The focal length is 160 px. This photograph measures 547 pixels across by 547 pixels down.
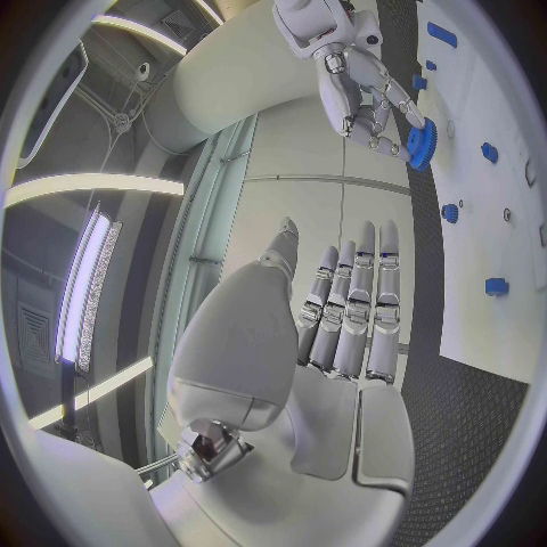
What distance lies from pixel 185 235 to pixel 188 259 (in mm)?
257

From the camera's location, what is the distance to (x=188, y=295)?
1.828m

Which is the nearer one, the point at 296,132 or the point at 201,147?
the point at 296,132

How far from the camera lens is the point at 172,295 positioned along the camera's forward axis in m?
1.636

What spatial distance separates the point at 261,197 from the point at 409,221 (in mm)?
1118

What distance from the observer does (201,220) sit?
6.124 ft

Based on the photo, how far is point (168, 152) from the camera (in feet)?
5.020

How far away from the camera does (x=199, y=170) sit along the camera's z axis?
164.7 cm

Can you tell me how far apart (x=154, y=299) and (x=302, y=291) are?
1.622 metres

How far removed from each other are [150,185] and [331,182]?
1544 mm

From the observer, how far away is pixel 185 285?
71.09 inches

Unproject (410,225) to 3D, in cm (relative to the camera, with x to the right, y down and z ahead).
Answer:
(86.8, -26.6, 76.0)

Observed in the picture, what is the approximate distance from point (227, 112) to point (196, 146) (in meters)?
0.767

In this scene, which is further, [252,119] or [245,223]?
[252,119]

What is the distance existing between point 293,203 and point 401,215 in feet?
2.528

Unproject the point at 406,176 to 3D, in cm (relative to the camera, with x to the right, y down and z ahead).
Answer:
(91.3, -56.6, 77.7)

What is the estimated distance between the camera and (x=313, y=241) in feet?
3.317

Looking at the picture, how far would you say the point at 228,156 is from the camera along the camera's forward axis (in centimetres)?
189.9

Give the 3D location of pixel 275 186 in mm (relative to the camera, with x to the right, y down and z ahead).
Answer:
(-12, -586, 1178)

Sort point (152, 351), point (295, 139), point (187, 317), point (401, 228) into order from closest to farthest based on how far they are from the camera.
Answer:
point (401, 228) < point (295, 139) < point (152, 351) < point (187, 317)

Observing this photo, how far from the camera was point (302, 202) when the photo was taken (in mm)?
1072

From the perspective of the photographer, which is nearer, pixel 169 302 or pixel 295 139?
pixel 295 139

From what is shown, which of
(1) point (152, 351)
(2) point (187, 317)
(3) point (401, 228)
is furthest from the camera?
(2) point (187, 317)
